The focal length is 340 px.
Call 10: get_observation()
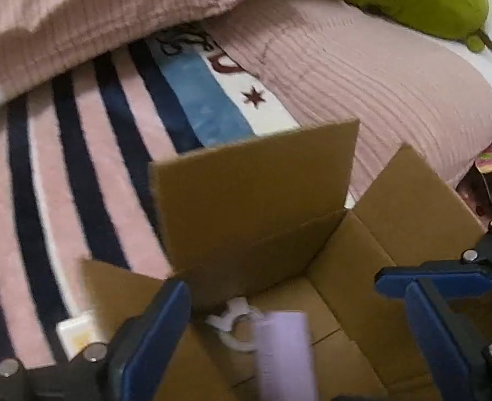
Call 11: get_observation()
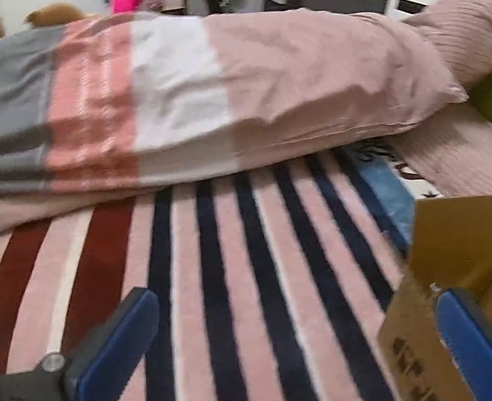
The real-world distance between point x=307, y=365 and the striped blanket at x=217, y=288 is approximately 14.5 centimeters.
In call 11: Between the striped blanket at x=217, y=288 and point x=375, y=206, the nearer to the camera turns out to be the striped blanket at x=217, y=288.
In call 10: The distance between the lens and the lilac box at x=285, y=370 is 20.9 centimeters.
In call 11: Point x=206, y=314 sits 37.4 centimeters from the camera.
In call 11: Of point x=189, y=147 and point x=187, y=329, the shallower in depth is point x=187, y=329.
